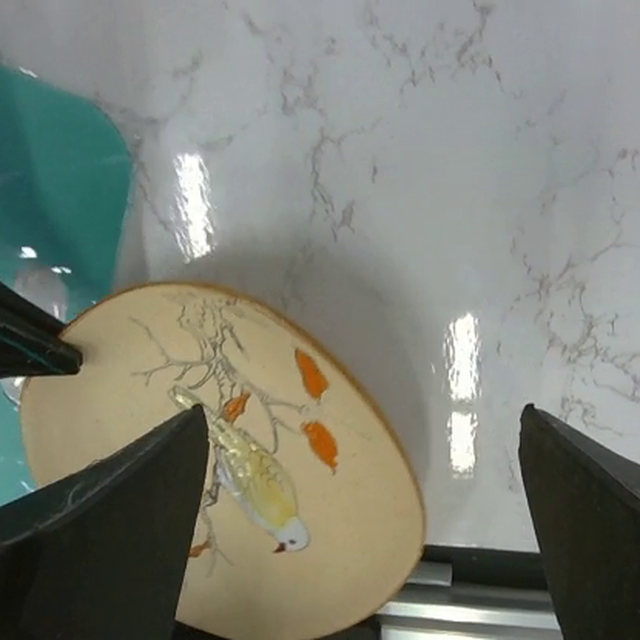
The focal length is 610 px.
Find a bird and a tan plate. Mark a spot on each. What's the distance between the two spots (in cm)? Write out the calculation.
Bird: pixel (252, 474), depth ≈ 29.6 cm
Tan plate: pixel (309, 529), depth ≈ 30.2 cm
Difference in the image plane ≈ 4.0 cm
Depth difference = 30.2 − 29.6 = 0.6 cm
Distance = √(difference in the image plane² + depth difference²) = √(4.0² + 0.6²) = 4.0 cm
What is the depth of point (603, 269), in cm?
26.2
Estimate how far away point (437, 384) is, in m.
0.29
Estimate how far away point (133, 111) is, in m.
0.27
